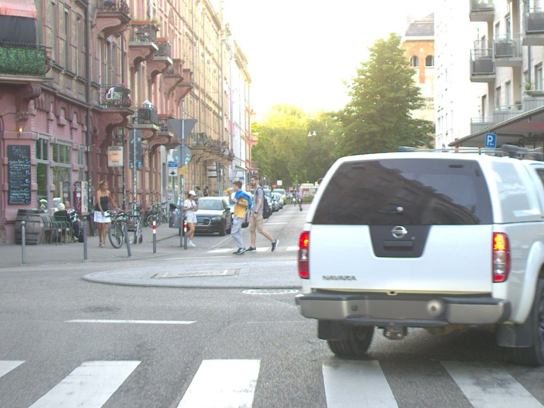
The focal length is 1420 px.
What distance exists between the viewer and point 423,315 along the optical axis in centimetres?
1083

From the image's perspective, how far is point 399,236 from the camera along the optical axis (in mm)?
10839

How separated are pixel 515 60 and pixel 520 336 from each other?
44.6 m

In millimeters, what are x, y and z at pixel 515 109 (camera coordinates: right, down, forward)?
(9362, -3603, 54542)

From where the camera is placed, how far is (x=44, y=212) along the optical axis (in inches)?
1520

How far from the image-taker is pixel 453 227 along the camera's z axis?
10772 mm

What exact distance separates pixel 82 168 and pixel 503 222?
37119mm

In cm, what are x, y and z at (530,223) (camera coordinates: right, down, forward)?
(204, 15, 1122)

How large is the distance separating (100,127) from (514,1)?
1995 centimetres

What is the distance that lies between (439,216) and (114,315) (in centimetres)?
662

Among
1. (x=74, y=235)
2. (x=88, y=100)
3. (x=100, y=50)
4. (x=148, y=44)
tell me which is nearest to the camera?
(x=74, y=235)

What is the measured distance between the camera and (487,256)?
10.6 m

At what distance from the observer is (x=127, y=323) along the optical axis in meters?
15.5

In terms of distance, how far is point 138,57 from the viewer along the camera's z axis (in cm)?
6129

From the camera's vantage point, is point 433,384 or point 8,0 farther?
point 8,0

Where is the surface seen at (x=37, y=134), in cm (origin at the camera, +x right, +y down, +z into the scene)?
(-643, -189, 3922)

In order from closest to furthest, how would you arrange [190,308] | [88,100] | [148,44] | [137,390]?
[137,390] < [190,308] < [88,100] < [148,44]

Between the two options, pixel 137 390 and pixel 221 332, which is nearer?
pixel 137 390

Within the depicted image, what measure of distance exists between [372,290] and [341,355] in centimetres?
114

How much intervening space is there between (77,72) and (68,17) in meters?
1.87

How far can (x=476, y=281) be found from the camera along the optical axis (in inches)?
420

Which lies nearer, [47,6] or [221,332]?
[221,332]

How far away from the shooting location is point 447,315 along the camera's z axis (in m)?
10.7
